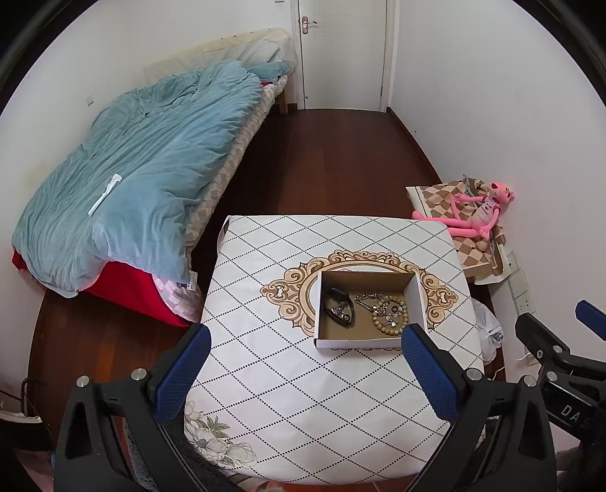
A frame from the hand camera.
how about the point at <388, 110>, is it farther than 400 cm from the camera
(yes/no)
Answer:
No.
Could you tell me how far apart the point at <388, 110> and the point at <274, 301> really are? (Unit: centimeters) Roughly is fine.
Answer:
240 cm.
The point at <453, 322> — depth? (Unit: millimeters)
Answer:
385 mm.
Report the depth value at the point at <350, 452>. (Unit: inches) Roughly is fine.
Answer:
11 in.
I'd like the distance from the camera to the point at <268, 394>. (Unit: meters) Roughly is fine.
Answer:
0.34 m.
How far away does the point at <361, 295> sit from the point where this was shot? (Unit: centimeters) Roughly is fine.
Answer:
43 cm.
